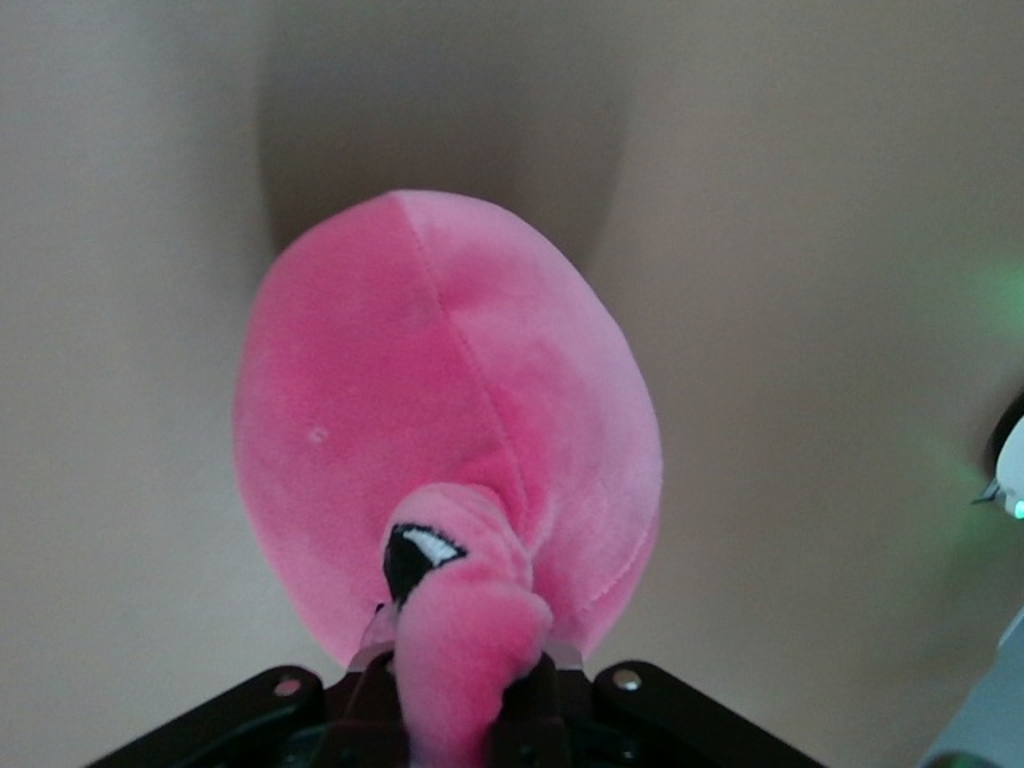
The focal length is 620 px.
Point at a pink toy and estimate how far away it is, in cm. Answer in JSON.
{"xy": [450, 455], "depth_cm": 16.9}
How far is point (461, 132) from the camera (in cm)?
26.5
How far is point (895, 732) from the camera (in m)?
0.79
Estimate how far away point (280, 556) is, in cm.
18.9
